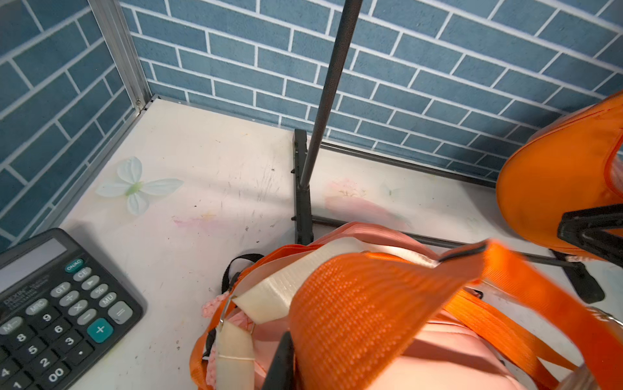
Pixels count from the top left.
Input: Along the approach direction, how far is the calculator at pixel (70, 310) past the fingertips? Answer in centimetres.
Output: 10.2 centimetres.
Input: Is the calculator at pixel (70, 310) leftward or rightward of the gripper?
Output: Left.
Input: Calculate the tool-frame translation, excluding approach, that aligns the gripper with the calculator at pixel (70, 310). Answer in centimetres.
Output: 25.3 centimetres left and 10.9 centimetres down.
